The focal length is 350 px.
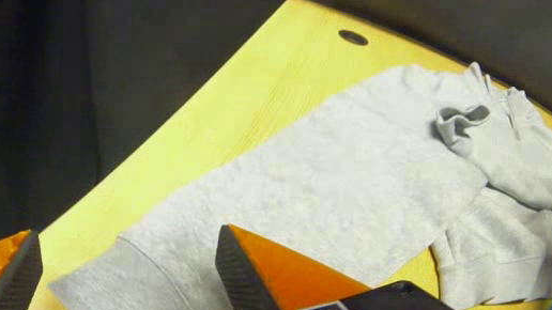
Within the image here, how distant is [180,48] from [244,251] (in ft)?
2.073

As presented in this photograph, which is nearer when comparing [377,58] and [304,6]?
[377,58]

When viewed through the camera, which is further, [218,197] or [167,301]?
[218,197]

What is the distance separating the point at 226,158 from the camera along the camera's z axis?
277 millimetres

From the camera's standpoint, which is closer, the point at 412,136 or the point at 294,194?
the point at 294,194

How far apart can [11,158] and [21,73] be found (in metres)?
0.181

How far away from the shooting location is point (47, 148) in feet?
1.907

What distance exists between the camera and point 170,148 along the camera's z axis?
0.264 m

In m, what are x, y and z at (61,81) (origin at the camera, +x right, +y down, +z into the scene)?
(-0.417, -0.158, 0.560)

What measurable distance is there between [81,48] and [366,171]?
0.621 metres

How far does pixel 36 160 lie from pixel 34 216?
6.48 inches

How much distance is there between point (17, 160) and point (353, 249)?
0.566 m

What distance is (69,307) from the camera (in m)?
0.146

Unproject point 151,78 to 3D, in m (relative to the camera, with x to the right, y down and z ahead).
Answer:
(-0.277, -0.195, 0.711)

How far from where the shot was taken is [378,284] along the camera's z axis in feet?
0.782

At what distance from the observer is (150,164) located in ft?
0.803

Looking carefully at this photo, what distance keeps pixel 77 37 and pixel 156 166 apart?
0.517 m

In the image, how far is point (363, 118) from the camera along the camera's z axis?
373mm

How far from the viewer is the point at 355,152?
1.074ft

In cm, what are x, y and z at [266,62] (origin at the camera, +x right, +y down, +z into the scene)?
(-0.8, -13.0, 42.0)

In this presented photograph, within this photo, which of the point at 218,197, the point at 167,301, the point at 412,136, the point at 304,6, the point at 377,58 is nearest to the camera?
the point at 167,301

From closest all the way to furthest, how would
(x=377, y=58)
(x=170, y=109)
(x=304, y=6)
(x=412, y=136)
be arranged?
(x=412, y=136), (x=377, y=58), (x=304, y=6), (x=170, y=109)

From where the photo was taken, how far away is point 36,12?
0.393 meters
